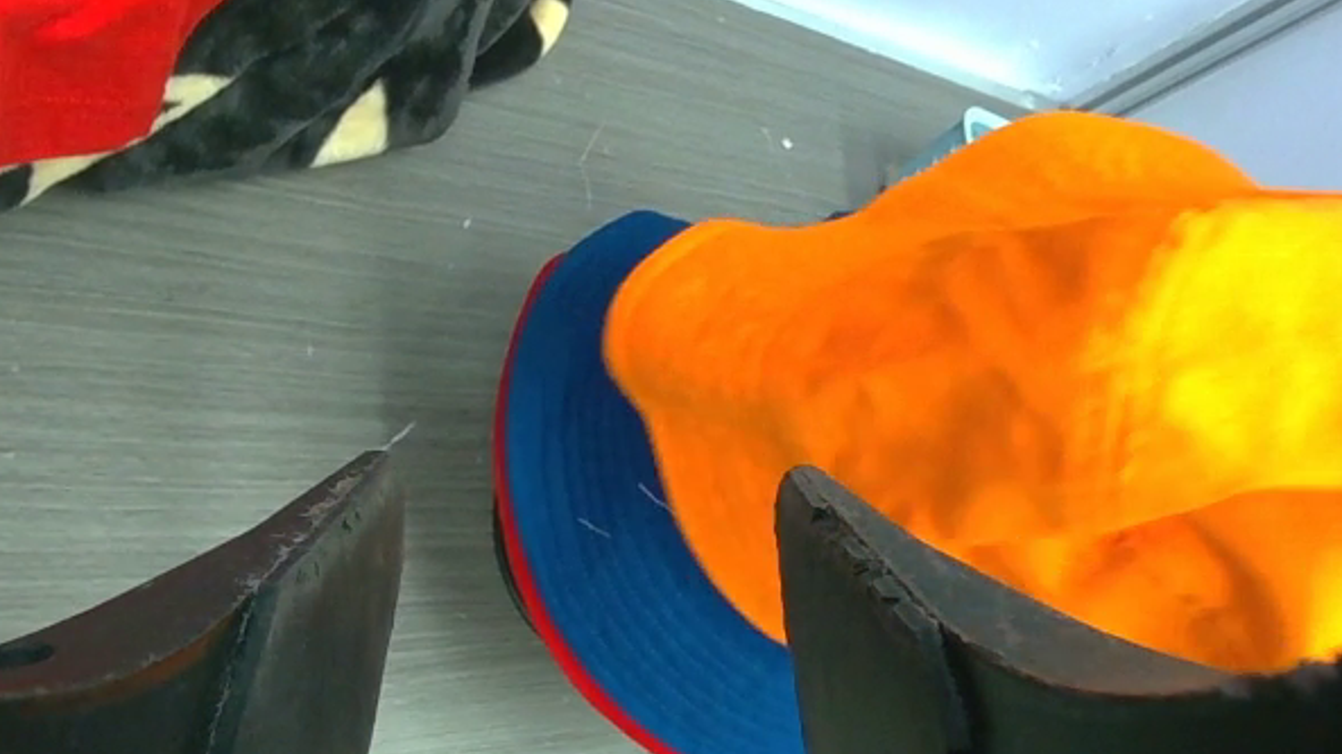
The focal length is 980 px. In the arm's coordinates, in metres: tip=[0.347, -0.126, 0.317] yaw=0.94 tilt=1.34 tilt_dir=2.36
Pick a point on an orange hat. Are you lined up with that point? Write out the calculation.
Orange hat: pixel (1175, 381)
Spot straight below the gripper: (199, 680)
Gap right in the picture ≈ 0.132 m
Gap up in the picture ≈ 0.037 m
Picture right, in the arm's axes = (cos(yaw), sin(yaw)) = (cos(0.94), sin(0.94)) = (0.590, 0.808)
Picture up, in the arm's axes = (-sin(yaw), cos(yaw)) = (-0.808, 0.590)
Move = gap right * picture right + gap up * picture up = 0.132 * (0.590, 0.808) + 0.037 * (-0.808, 0.590) = (0.048, 0.128) m
New position = tip + move = (0.347, -0.126) + (0.048, 0.128) = (0.395, 0.002) m
Length of the move = sqrt(0.048^2 + 0.128^2) = 0.137 m
Lined up (within 0.02 m)? 0.137 >= 0.02, so no
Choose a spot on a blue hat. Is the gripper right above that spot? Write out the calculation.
Blue hat: pixel (668, 662)
Spot straight below the gripper: (199, 680)
Gap right in the picture ≈ 0.133 m
Gap up in the picture ≈ 0.002 m
Picture right, in the arm's axes = (cos(yaw), sin(yaw)) = (cos(0.94), sin(0.94)) = (0.590, 0.808)
Picture up, in the arm's axes = (-sin(yaw), cos(yaw)) = (-0.808, 0.590)
Move = gap right * picture right + gap up * picture up = 0.133 * (0.590, 0.808) + 0.002 * (-0.808, 0.590) = (0.077, 0.109) m
New position = tip + move = (0.347, -0.126) + (0.077, 0.109) = (0.424, -0.017) m
Length of the move = sqrt(0.077^2 + 0.109^2) = 0.133 m
Lined up (within 0.02 m)? 0.133 >= 0.02, so no
